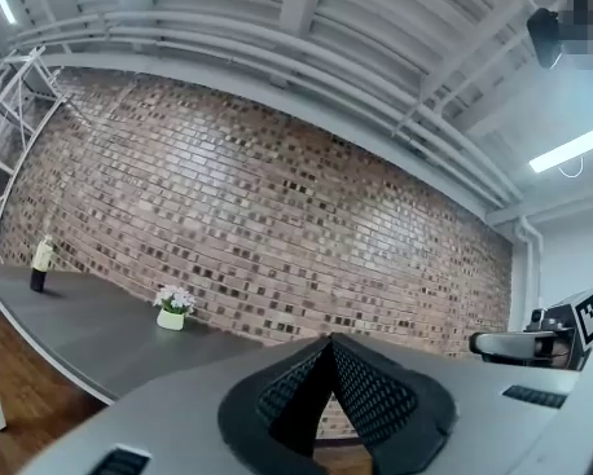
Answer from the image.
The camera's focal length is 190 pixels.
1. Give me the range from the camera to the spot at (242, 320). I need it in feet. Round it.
The distance between the camera and the spot at (242, 320) comes out to 4 feet.
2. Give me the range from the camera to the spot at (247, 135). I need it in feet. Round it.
The spot at (247, 135) is at a depth of 4 feet.
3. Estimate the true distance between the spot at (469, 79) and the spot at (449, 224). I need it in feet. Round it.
The distance of the spot at (469, 79) from the spot at (449, 224) is about 4 feet.
